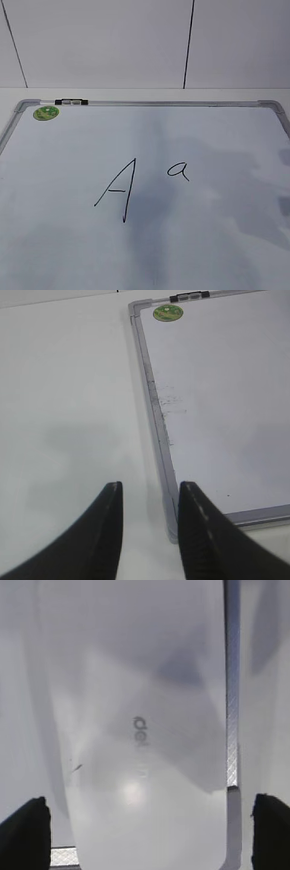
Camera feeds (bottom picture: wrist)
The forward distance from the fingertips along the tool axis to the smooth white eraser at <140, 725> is 3.0 cm.
